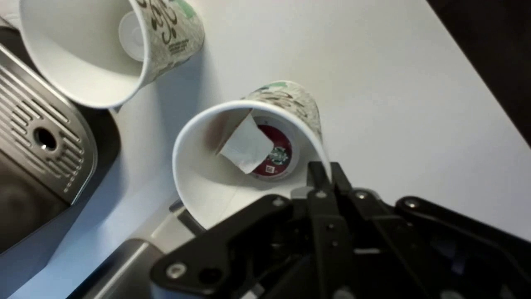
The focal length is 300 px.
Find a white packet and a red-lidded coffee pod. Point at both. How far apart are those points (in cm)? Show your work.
White packet: pixel (247, 145), depth: about 20.8 cm
Red-lidded coffee pod: pixel (278, 156), depth: about 22.0 cm
Offset across the image: about 2.3 cm
Depth offset = 22.0 - 20.8 = 1.2 cm
Total distance = sqrt(offset across the image^2 + depth offset^2) = sqrt(2.3^2 + 1.2^2) = 2.6 cm
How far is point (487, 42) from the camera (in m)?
0.883
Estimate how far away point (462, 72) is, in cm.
24.1
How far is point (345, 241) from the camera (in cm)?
9.2
